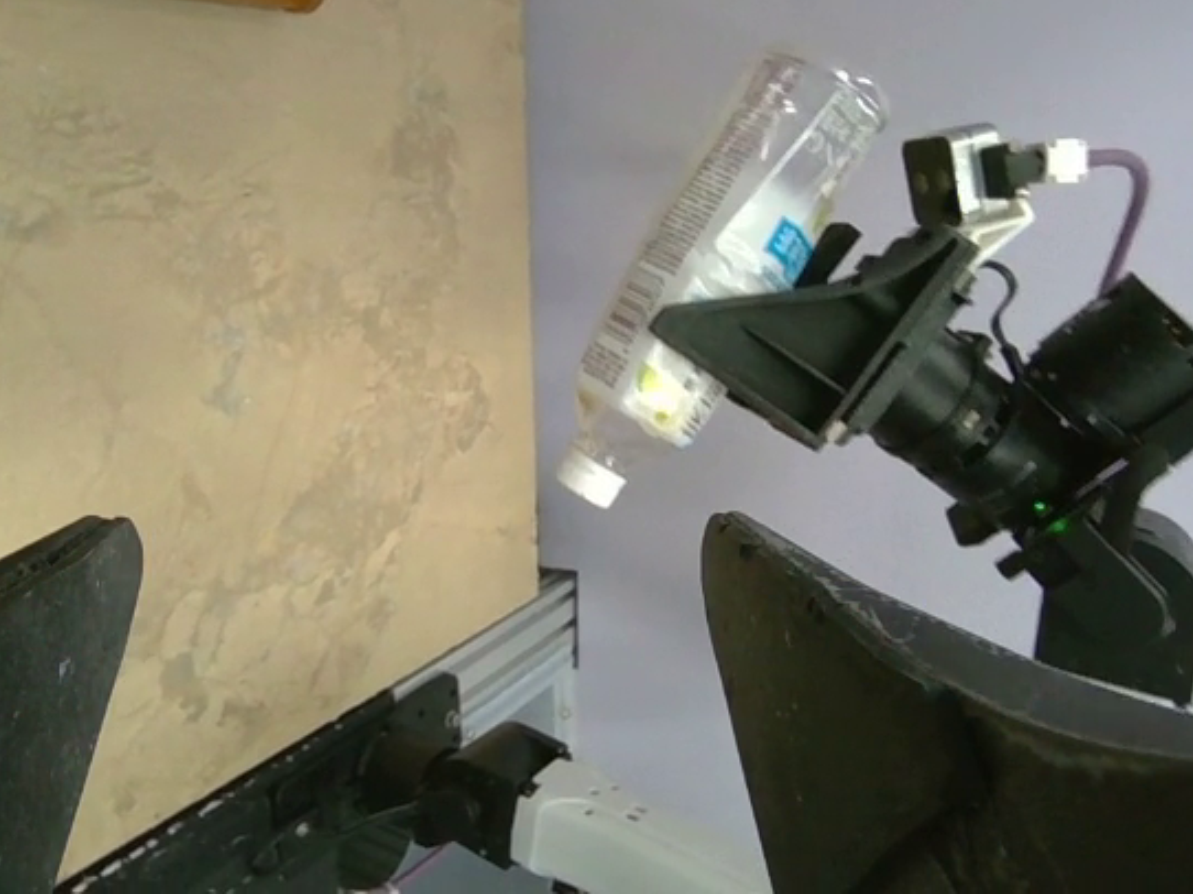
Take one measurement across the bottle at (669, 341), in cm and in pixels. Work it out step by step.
True size ≈ 20.2 cm
Opposite edges: (577, 491), (838, 70)
Apparent size = √((838 - 577)² + (491 - 70)²) = 495 px
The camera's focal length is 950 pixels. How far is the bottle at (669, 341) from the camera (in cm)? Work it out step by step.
Distance = focal length × true size / apparent size = 950 × 20.2 / 495 = 38.8 cm
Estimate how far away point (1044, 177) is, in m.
0.389
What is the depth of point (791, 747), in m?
0.109
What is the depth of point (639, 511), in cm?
87.5
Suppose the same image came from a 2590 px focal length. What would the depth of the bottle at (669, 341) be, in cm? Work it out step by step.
Distance = focal length × true size / apparent size = 2590 × 20.2 / 495 = 105.7 cm
